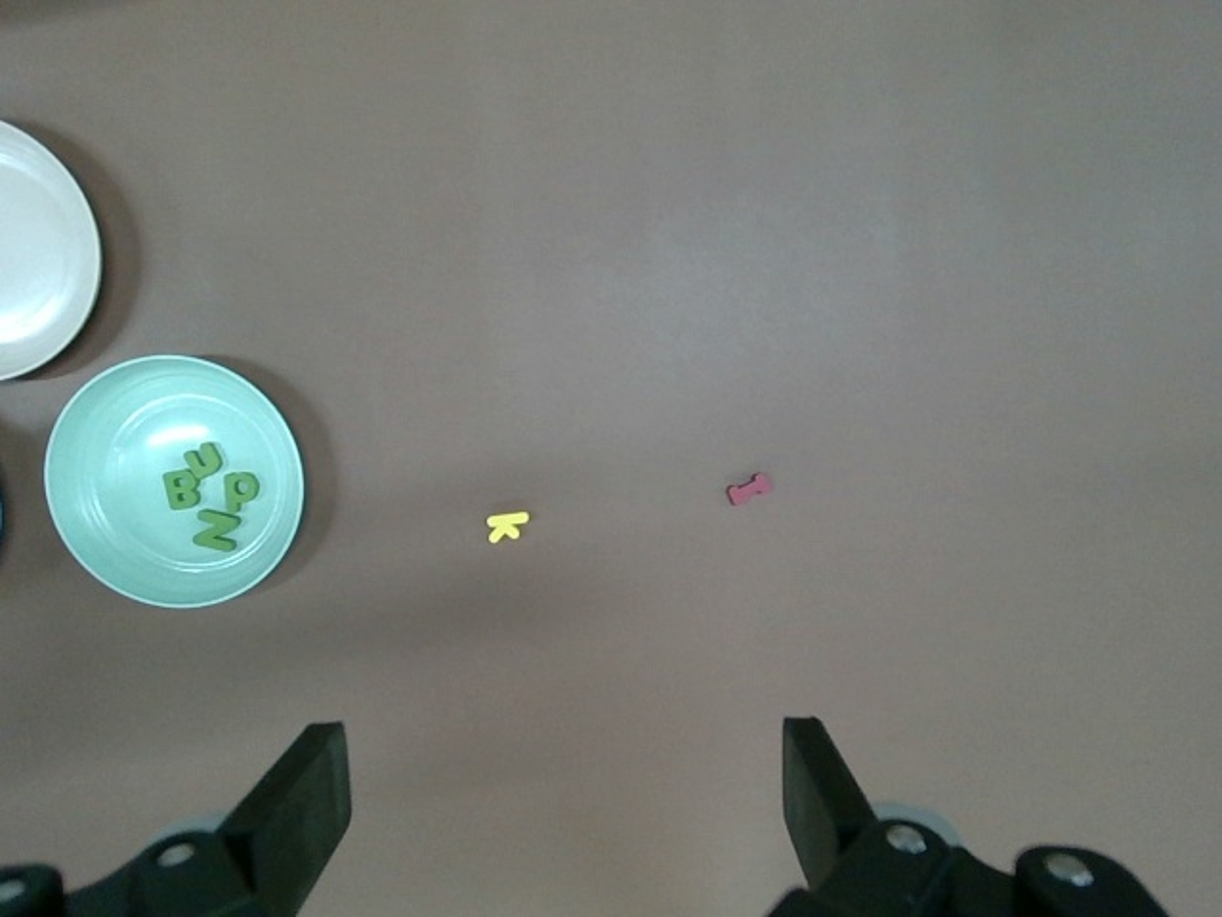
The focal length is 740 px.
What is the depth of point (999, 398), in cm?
60.6
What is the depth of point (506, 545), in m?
0.609
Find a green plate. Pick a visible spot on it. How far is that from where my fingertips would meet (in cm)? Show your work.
Where the fingertips would meet: at (566, 730), depth ≈ 16.4 cm
Green plate: at (176, 482), depth ≈ 58.9 cm
Forward = object depth − fingertip depth = 58.9 − 16.4 = 42.5 cm
Right of the fingertips ≈ -34.1 cm
Down from the fingertips ≈ -4.3 cm
Total distance = √(forward² + right² + down²) = √(42.5² + (-34.1)² + (-4.3)²) = 54.7 cm
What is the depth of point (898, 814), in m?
0.645
